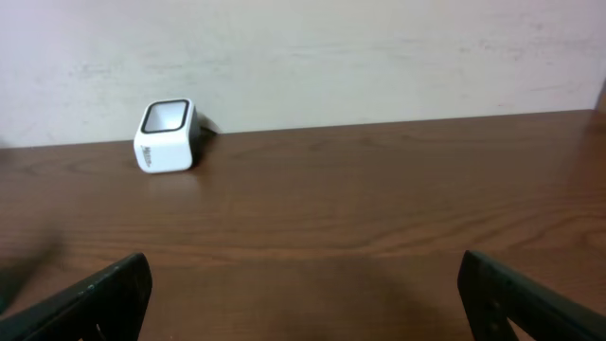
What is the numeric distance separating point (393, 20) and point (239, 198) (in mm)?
398

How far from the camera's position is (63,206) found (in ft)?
1.458

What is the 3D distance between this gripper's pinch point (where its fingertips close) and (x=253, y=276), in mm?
232

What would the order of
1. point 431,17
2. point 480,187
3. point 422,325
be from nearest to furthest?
point 422,325
point 480,187
point 431,17

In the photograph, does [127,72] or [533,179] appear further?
[127,72]

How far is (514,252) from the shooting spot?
31.2 cm

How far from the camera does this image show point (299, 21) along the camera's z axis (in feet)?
1.734

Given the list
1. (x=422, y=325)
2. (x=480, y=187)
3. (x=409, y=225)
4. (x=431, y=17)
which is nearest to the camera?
(x=422, y=325)

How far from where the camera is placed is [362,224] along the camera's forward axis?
0.366 metres

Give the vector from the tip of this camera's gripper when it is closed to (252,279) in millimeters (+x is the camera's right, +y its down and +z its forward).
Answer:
(-48, 76, 212)

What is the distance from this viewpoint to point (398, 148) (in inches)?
20.52

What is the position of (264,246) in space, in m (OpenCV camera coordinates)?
(-0.040, 0.087, 0.345)

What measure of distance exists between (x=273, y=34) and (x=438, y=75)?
1.039 feet

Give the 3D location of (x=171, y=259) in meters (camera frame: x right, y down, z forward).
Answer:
(-0.142, 0.099, 0.338)

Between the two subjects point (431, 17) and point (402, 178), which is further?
point (431, 17)

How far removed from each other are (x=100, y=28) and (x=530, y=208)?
28.10 inches

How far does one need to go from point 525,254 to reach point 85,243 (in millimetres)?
494

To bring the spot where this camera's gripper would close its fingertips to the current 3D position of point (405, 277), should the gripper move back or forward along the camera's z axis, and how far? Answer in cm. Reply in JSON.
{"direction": "forward", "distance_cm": 20.1}

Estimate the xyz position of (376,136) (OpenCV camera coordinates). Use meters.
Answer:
(0.140, -0.059, 0.567)

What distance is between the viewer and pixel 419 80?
22.85 inches

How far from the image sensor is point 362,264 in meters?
0.312

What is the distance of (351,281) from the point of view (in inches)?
11.64

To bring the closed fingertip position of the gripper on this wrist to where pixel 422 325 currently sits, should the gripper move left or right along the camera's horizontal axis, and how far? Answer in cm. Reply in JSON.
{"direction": "right", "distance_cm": 10.2}

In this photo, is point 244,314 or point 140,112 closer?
point 244,314

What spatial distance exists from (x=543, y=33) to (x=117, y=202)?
29.98 inches

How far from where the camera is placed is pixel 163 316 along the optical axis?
0.277 m

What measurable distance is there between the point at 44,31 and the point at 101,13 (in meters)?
0.114
